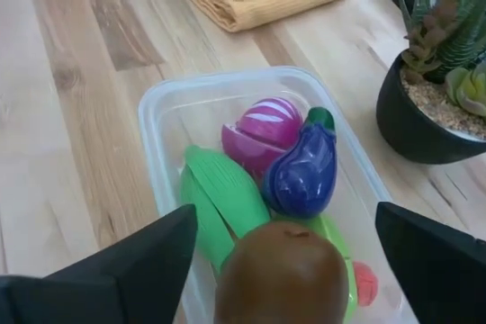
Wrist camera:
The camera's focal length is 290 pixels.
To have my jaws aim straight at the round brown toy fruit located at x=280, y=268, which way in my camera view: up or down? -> Down
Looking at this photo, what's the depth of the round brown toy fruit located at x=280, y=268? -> 10 cm
